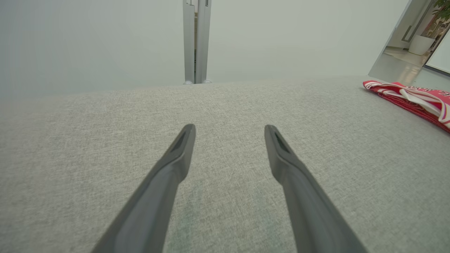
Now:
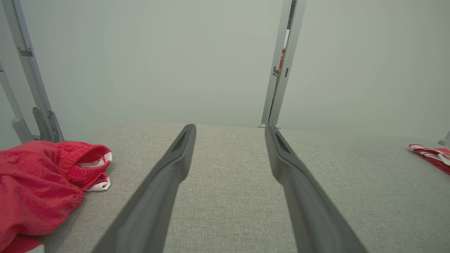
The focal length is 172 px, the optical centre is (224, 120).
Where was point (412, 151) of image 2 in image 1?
[367, 90]
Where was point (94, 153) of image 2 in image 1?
out of view
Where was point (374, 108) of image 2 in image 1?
[311, 47]
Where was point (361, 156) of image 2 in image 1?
[321, 107]
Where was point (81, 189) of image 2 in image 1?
out of view
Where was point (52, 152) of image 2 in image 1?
out of view
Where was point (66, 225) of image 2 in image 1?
out of view
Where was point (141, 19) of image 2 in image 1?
out of view
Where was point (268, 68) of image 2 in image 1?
out of view
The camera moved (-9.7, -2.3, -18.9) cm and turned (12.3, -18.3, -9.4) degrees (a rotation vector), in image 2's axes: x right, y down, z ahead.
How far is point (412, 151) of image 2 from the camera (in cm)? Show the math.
Same point in image 1: (367, 90)
Lens distortion: too large to triangulate
Depth by eye ≈ 43.8 cm
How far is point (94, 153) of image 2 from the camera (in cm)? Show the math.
Same point in image 1: out of view, so can't triangulate
Depth by eye ≈ 28.5 cm
